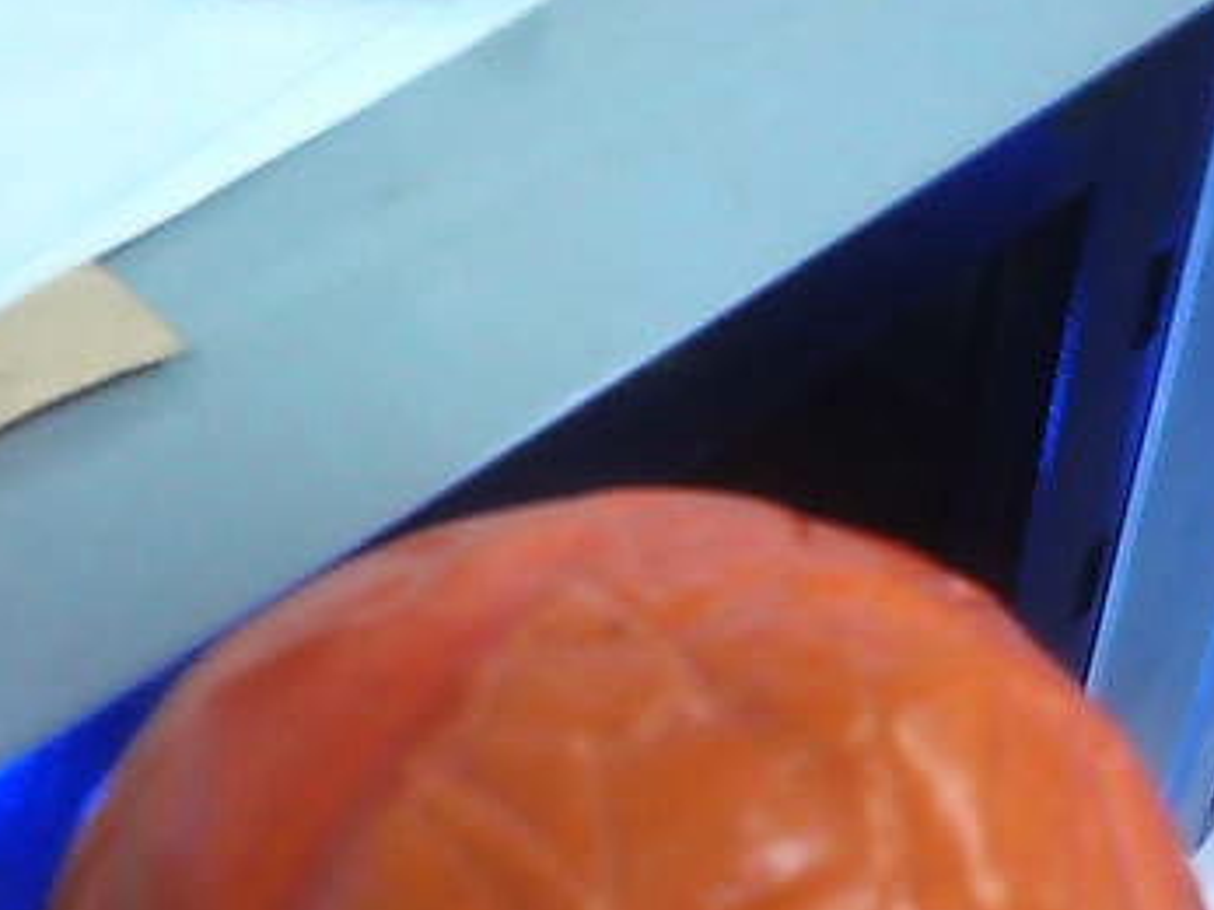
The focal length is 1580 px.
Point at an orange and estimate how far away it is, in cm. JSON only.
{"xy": [631, 873], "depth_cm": 7.1}
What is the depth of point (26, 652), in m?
0.137
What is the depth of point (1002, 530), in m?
0.325
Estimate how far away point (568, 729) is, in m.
0.076
